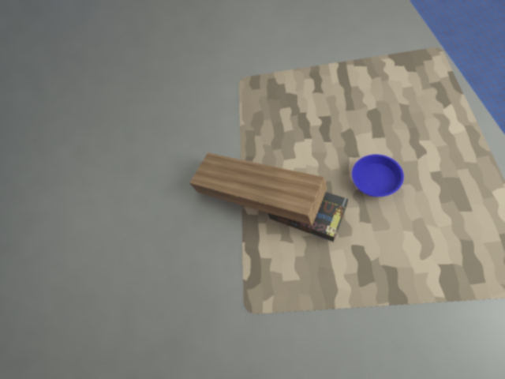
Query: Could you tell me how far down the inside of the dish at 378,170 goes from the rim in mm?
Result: 11
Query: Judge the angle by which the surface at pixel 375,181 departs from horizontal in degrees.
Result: 0
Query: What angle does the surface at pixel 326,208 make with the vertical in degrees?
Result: 90
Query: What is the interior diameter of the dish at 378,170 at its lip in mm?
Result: 58
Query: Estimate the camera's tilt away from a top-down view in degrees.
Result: 30
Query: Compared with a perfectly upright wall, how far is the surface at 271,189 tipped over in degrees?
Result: 80
